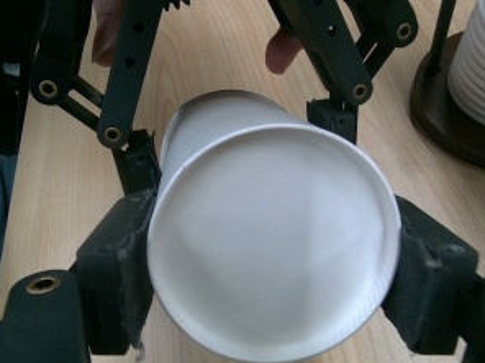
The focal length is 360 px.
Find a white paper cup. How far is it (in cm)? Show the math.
Location: (272, 249)
Opposite edges: (254, 362), (293, 118)
Size in pixels = √((293 - 254)² + (362 - 118)²) = 247 px
Physical size ≈ 5.3 cm
Distance from the camera = focal length · physical size / size in pixels = 360 · 5.3 / 247 = 7.7 cm
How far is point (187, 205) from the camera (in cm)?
7.5
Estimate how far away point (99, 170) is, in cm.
25.1
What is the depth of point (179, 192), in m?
0.07
